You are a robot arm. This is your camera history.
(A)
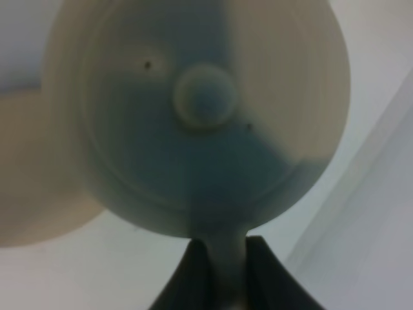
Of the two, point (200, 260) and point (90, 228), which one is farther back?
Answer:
point (90, 228)
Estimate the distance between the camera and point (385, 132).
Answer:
about 41.8 centimetres
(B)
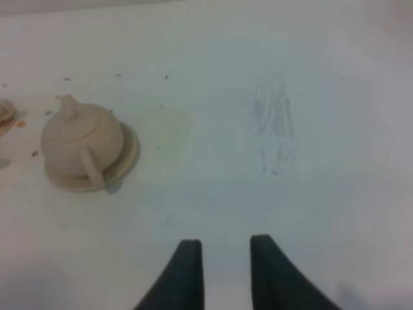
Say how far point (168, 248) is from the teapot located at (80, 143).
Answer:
about 32.0 centimetres
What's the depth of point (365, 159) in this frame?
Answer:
about 42.1 centimetres
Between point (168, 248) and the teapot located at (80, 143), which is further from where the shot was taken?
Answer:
the teapot located at (80, 143)
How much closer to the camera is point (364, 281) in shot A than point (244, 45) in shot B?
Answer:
7.5 centimetres
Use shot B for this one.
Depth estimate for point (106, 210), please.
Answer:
about 41.3 centimetres
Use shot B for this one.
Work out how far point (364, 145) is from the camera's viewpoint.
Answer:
about 43.4 centimetres
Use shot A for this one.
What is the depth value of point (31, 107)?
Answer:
about 17.5 centimetres
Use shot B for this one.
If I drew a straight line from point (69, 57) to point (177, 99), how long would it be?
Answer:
about 20.2 centimetres
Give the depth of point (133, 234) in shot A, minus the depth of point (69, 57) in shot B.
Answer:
-28.3 centimetres
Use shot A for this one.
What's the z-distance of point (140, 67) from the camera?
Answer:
about 16.3 centimetres
